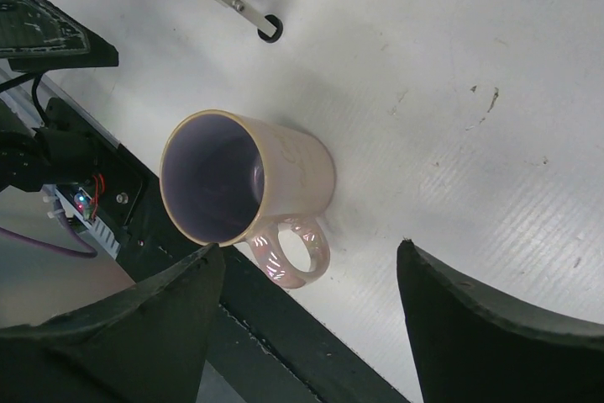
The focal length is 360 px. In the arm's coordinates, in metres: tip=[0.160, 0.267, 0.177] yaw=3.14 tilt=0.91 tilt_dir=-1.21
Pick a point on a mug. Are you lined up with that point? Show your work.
Mug: at (248, 177)
Spot straight below the gripper: (393, 218)
Offset right in the picture: about -0.115 m
Offset up in the picture: about 0.035 m
Picture right, in the arm's axes = (cos(yaw), sin(yaw)) = (cos(3.14), sin(3.14)) = (-1.000, 0.002)
Picture up, in the arm's axes = (-sin(yaw), cos(yaw)) = (-0.002, -1.000)
Move = offset right * picture right + offset up * picture up = -0.115 * (-1.000, 0.002) + 0.035 * (-0.002, -1.000) = (0.115, -0.035) m
Goal = tip + move = (0.160, 0.267) + (0.115, -0.035) = (0.275, 0.232) m
Length of the move = sqrt(0.115^2 + (-0.035)^2) = 0.120 m
Lined up (within 0.02 m)? 0.120 >= 0.02, so no
